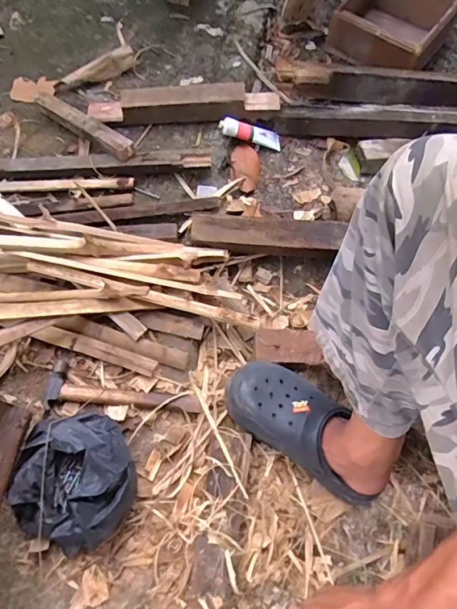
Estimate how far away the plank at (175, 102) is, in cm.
94.6
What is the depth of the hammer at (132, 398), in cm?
71.0
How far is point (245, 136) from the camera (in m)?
0.936
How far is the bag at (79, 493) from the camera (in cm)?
62.9
